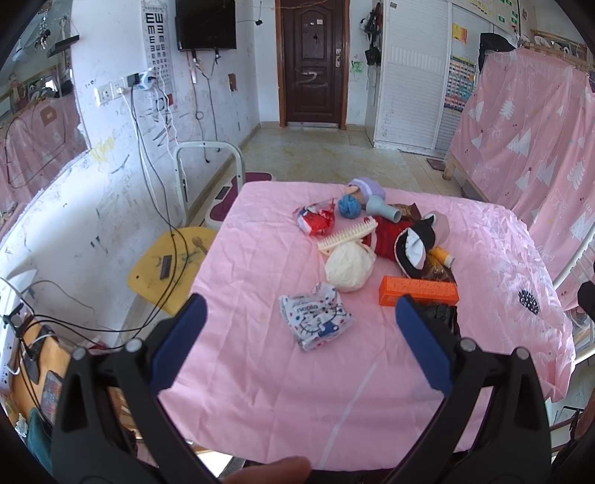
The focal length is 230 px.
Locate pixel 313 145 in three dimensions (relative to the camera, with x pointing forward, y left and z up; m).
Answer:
(2.426, -0.146, 1.002)

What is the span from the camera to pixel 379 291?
0.779 ft

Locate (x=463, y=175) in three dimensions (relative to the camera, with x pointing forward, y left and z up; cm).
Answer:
(161.9, -145.0, 53.5)

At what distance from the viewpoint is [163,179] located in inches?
44.06

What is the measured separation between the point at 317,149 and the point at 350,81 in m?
1.121

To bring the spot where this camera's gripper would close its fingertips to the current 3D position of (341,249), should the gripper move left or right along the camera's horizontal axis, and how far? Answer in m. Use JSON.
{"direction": "right", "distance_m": 0.042}

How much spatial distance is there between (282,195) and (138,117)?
101.8 centimetres

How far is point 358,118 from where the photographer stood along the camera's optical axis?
274.4cm

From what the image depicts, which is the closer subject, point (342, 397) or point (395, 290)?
point (342, 397)

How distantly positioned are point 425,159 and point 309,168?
1.402 m

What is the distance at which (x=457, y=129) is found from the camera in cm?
159.3

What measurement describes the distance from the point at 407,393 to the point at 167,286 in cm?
70.3

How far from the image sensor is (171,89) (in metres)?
0.994

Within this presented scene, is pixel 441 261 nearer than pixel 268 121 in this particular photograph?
Yes

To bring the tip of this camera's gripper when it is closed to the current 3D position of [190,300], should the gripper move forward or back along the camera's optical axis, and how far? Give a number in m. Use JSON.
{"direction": "back", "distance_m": 0.038}

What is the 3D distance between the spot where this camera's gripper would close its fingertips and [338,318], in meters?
0.072

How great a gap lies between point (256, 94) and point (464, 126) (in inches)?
97.29

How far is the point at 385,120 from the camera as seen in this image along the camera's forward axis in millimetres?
2188

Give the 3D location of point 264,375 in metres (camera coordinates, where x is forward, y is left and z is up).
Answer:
(0.173, 0.032, -0.123)

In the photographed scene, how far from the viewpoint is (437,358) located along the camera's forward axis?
6.2 centimetres

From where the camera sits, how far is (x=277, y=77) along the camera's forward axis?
2.428 m

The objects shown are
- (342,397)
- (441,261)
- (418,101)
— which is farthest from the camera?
(418,101)

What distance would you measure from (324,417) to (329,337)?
0.074 meters

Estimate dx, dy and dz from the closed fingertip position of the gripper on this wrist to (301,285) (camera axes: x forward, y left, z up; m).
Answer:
(0.118, -0.001, -0.020)

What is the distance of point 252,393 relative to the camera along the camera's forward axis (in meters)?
0.159

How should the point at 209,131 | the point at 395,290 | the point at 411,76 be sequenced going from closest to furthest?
the point at 395,290 → the point at 209,131 → the point at 411,76

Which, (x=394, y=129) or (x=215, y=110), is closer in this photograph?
(x=215, y=110)
